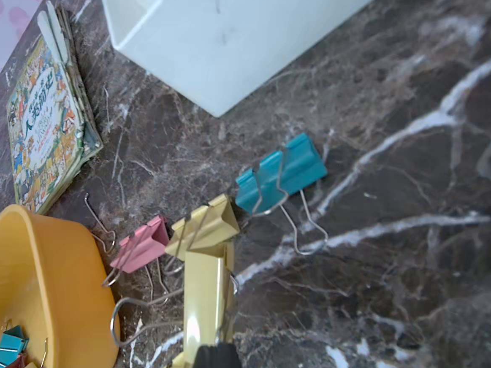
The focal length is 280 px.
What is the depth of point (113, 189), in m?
0.27
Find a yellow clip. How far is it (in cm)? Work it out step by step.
Location: (210, 228)
Edges: (165, 250), (233, 212)
Size in the image = √((233 − 165)² + (250 − 212)²) = 78 px
Real size ≈ 5.3 cm
Depth = focal length × real size / size in the image = 280 × 5.3 / 78 = 19.0 cm
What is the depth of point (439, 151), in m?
0.14
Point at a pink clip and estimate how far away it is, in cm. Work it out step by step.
Location: (140, 251)
Edges: (112, 267), (167, 230)
Size in the image = √((167 − 112)² + (267 − 230)²) = 66 px
Real size ≈ 5.4 cm
Depth = focal length × real size / size in the image = 280 × 5.4 / 66 = 22.9 cm
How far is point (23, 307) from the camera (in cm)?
34.0
